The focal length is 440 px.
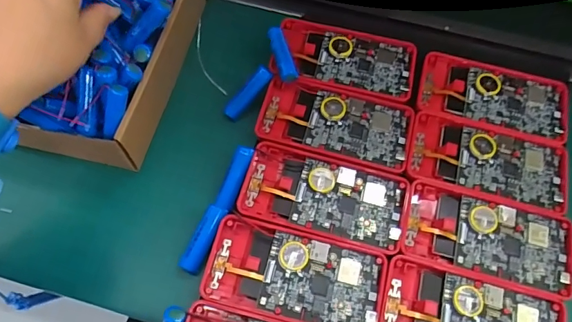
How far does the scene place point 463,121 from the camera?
366 millimetres

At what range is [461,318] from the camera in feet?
0.99

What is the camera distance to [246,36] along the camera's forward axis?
462 mm

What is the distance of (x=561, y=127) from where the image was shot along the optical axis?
1.199 feet

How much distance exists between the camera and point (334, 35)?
39.8 cm

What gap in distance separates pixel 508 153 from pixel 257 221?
0.21 m

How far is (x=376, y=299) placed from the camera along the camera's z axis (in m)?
0.31

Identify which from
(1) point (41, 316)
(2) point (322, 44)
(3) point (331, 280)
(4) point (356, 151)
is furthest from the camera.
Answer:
(1) point (41, 316)

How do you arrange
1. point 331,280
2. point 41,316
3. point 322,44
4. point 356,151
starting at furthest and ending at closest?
point 41,316 > point 322,44 > point 356,151 > point 331,280

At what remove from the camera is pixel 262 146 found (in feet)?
1.14

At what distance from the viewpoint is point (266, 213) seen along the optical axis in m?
0.33

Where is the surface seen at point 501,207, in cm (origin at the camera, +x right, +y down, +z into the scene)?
(16.3, 3.5, 33.3)

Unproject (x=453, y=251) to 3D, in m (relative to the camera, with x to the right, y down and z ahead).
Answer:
(0.123, 0.066, 0.323)

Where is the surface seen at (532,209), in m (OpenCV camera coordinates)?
(0.188, 0.037, 0.335)

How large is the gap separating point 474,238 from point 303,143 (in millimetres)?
147

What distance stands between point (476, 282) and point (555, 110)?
0.17 meters

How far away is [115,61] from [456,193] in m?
0.28

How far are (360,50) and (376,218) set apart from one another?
155 mm

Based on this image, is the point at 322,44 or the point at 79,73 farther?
the point at 322,44

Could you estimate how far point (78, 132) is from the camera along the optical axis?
1.061 feet

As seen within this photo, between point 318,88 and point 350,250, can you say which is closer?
point 350,250

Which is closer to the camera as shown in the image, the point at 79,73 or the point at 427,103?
the point at 79,73

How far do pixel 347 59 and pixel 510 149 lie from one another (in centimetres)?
15.4
